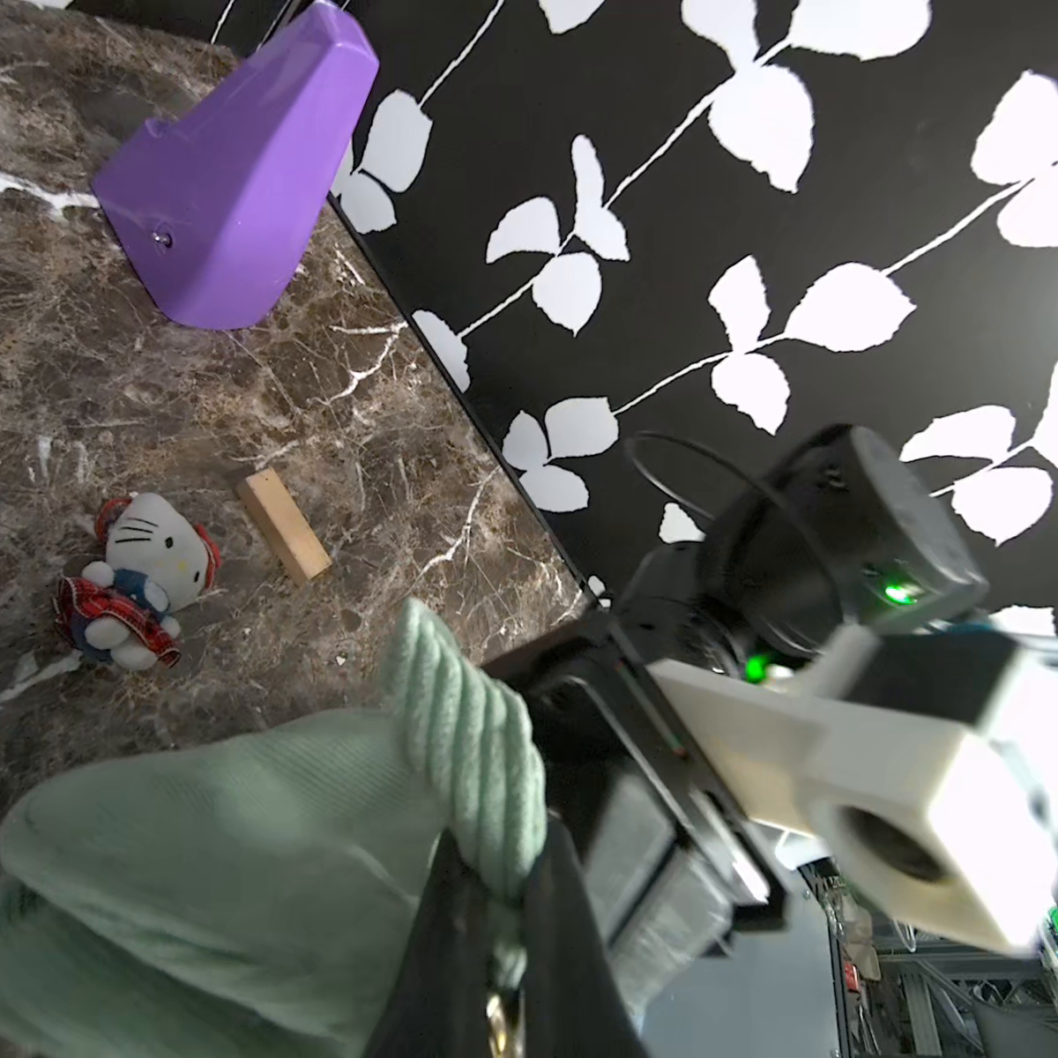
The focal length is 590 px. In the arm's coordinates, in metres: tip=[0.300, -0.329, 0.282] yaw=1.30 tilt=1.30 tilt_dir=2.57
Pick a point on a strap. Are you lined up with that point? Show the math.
Strap: pixel (473, 733)
Where the gripper would land if it went straight down: (14, 970)
Offset right in the picture ≈ -0.020 m (measured parallel to the ground, though from here the point appears right of the landing spot)
Offset up in the picture ≈ 0.008 m
Picture right, in the arm's axes = (cos(yaw), sin(yaw)) = (cos(1.30), sin(1.30)) = (0.267, 0.964)
Picture up, in the arm's axes = (-sin(yaw), cos(yaw)) = (-0.964, 0.267)
Move = offset right × picture right + offset up × picture up = -0.020 × (0.267, 0.964) + 0.008 × (-0.964, 0.267) = (-0.013, -0.017) m
Goal = tip + move = (0.300, -0.329) + (-0.013, -0.017) = (0.287, -0.346) m
Length of the move = √((-0.013)² + (-0.017)²) = 0.021 m
Lined up (within 0.02 m)? 0.021 ≥ 0.02, so no
